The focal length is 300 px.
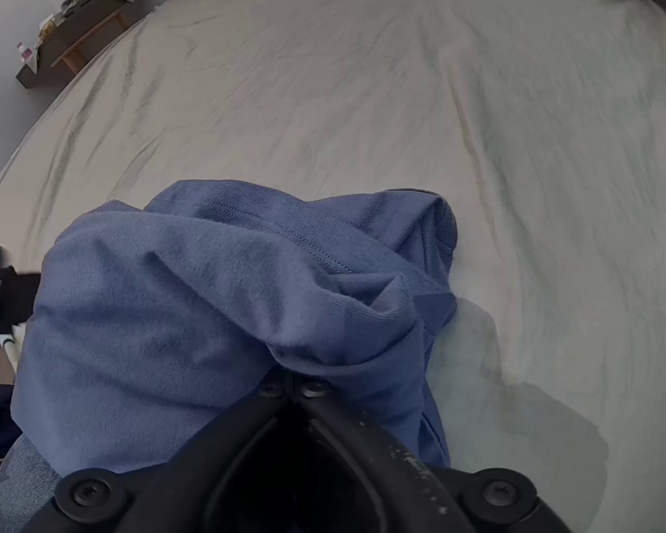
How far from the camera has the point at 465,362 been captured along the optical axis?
0.110 metres

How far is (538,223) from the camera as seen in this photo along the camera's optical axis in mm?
124

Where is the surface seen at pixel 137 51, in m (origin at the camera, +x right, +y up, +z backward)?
(-0.430, 0.481, -0.446)

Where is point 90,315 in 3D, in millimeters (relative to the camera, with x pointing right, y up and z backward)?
(-90, -21, -86)

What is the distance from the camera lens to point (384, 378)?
84 millimetres

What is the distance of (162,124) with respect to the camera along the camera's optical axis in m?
0.237

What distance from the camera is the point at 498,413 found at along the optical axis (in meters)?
0.098

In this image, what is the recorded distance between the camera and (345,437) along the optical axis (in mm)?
67

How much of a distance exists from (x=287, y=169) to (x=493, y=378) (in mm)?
154

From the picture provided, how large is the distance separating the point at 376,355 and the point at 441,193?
0.314 feet

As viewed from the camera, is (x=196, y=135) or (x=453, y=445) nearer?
(x=453, y=445)

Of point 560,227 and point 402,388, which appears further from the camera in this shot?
point 560,227

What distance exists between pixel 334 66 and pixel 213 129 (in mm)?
114

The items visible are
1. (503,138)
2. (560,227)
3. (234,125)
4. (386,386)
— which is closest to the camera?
(386,386)

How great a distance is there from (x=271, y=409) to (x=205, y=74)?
0.338m

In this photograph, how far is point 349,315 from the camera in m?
0.076

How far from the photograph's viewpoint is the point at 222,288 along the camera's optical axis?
82 millimetres

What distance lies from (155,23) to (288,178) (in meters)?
0.936

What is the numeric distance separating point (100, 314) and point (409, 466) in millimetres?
110

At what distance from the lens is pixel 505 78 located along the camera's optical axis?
6.58 inches

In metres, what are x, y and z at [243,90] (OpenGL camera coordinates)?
(-0.077, 0.157, -0.224)

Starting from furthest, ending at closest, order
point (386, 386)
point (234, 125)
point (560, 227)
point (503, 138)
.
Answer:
point (234, 125), point (503, 138), point (560, 227), point (386, 386)

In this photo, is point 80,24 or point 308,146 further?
point 80,24
